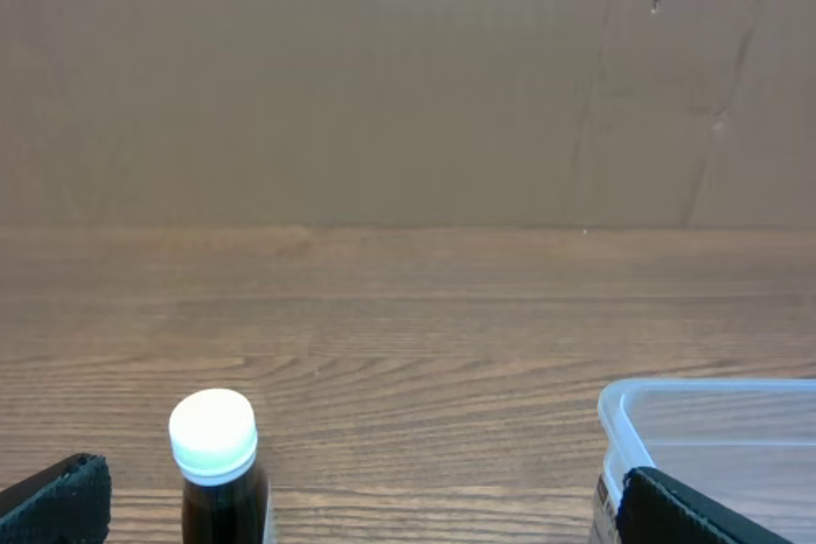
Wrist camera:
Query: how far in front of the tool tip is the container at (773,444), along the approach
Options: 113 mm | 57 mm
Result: 113 mm
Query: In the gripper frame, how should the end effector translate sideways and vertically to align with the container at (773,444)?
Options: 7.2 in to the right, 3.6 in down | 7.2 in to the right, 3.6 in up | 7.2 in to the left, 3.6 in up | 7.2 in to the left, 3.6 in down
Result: 7.2 in to the right, 3.6 in down
